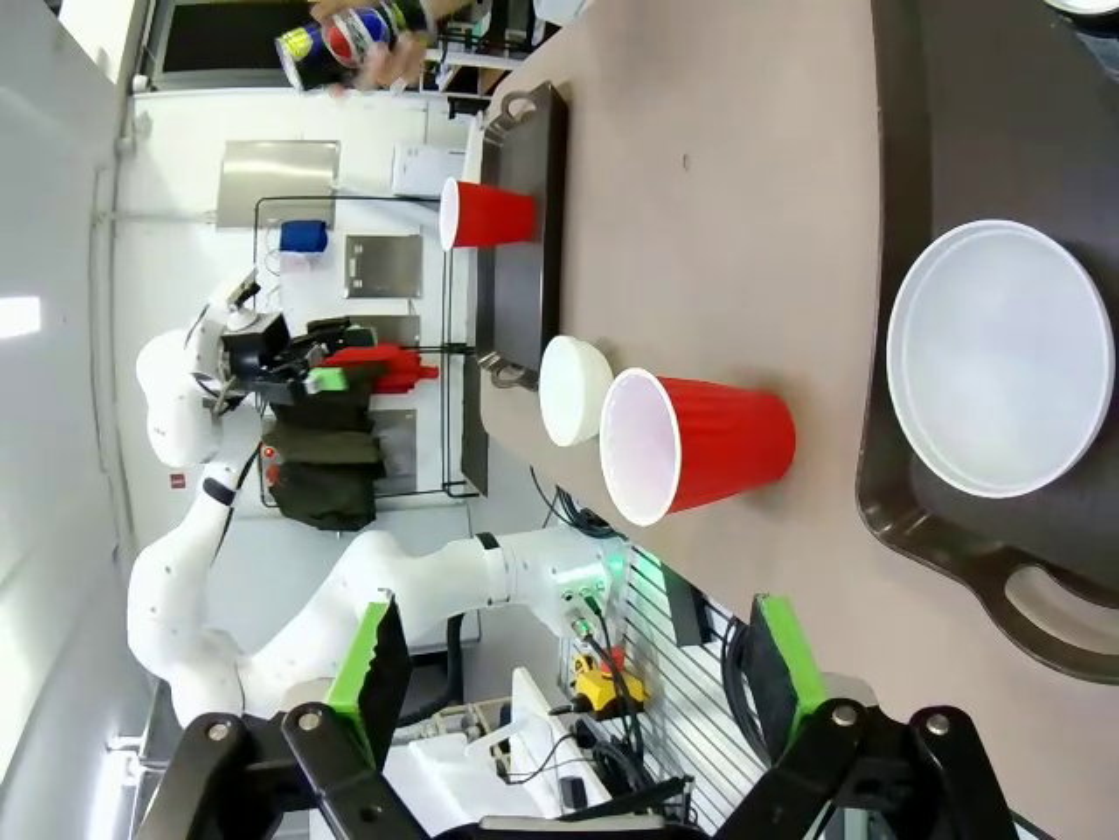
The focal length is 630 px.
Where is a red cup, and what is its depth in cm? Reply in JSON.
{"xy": [686, 445], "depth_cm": 35.0}
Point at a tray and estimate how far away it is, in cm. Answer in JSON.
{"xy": [527, 139], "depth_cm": 82.1}
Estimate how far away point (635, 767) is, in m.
0.862
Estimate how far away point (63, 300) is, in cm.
239.0
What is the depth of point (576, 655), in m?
0.991
